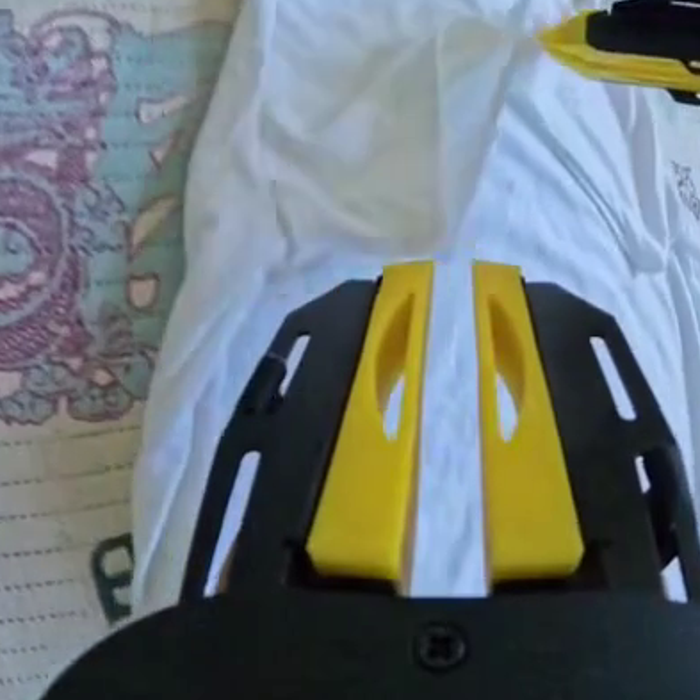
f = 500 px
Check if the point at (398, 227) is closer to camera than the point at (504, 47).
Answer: Yes.
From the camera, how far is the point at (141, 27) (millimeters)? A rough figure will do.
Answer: About 173 millimeters.
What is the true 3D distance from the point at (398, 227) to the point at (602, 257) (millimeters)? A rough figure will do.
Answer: About 165 millimeters.
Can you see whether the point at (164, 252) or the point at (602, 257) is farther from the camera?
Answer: The point at (602, 257).
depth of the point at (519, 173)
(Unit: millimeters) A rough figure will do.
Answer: About 266 millimeters.
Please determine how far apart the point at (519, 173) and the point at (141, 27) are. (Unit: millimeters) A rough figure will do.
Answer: About 213 millimeters.
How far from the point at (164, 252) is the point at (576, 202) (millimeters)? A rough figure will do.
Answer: About 248 millimeters.
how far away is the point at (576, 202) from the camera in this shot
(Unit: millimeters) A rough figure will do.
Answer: About 290 millimeters.
